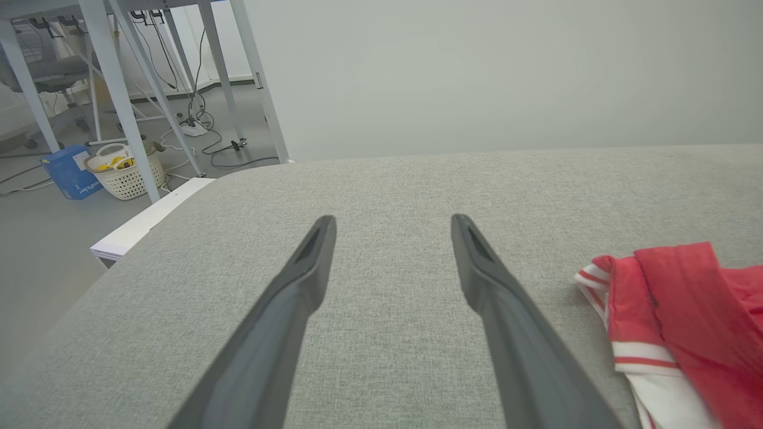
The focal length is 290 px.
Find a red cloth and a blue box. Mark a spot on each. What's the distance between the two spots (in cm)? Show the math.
Red cloth: pixel (684, 301), depth ≈ 14.9 cm
Blue box: pixel (78, 183), depth ≈ 128.2 cm
Offset in the image plane ≈ 158.1 cm
Depth offset = 128.2 − 14.9 = 113.3 cm
Total distance = √(offset in the image plane² + depth offset²) = √(158.1² + 113.3²) = 194.5 cm
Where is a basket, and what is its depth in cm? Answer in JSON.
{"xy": [120, 180], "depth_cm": 118.0}
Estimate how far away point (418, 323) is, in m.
0.209
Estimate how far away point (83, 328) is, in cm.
24.3
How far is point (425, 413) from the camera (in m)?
0.167
